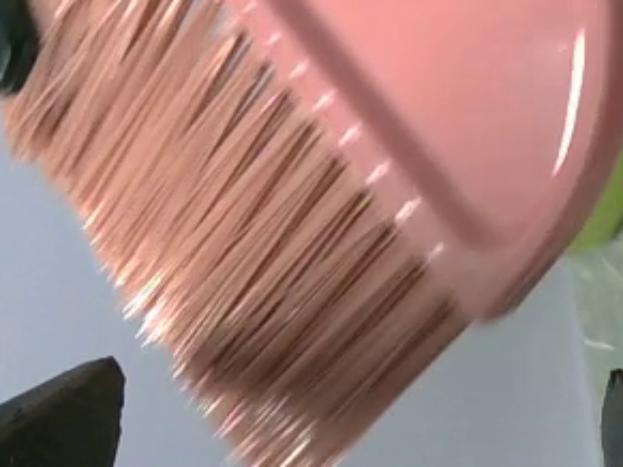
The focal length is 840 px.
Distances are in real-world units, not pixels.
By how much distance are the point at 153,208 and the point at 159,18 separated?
0.033m

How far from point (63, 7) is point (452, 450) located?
0.558 metres

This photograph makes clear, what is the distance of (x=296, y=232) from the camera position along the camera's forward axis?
0.436 ft

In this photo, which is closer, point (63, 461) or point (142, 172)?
point (63, 461)

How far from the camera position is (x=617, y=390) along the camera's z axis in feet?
0.444

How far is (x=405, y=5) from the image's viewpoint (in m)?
0.113

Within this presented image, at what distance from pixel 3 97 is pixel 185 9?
5.5cm

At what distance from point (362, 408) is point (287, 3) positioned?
2.45 inches

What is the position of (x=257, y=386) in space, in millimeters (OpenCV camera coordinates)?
(-9, 26, 143)

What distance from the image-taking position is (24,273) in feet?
2.265

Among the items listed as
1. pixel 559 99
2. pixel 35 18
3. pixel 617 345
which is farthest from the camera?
pixel 617 345

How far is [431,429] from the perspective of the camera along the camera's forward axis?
0.659 metres

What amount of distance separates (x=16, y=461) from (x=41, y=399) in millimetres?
15

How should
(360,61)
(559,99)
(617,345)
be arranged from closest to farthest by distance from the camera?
(559,99) → (360,61) → (617,345)

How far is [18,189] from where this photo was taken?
0.713m

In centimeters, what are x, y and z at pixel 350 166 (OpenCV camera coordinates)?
(0.6, -1.0, 12.1)

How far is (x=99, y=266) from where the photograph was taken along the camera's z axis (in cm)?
69.6

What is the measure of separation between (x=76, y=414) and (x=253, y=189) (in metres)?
0.045

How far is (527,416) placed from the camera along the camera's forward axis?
0.666m

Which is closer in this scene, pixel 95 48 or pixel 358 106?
pixel 358 106

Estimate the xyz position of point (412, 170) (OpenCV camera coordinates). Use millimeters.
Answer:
(14, -8, 113)

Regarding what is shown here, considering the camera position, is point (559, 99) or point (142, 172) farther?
point (142, 172)

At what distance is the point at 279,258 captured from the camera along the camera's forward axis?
0.441ft
